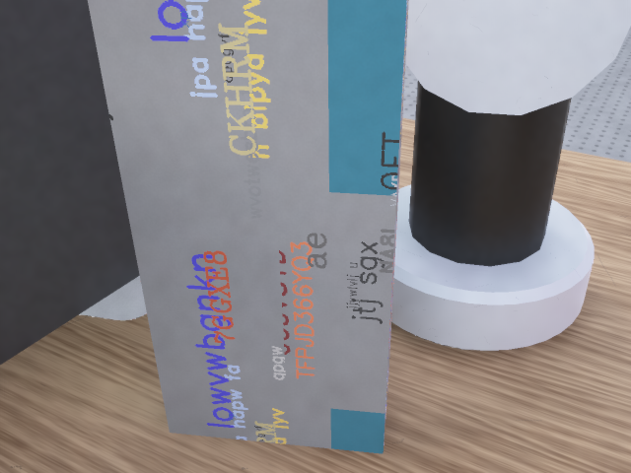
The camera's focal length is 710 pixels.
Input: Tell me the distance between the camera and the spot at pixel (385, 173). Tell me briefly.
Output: 22 centimetres or so.
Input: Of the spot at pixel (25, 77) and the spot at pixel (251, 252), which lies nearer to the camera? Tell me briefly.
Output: That's the spot at pixel (251, 252).
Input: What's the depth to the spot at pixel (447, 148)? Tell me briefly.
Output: I'd estimate 31 centimetres.
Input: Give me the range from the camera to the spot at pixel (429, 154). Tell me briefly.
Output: The camera is 32 centimetres from the spot at pixel (429, 154).
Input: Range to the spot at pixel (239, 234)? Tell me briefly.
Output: 24 centimetres from the camera.
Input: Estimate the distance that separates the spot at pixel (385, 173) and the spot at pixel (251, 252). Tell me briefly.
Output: Straight line: 5 centimetres.
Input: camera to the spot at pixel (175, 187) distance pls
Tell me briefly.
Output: About 23 centimetres.
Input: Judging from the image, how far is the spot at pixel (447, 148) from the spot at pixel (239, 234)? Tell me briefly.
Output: roughly 12 centimetres
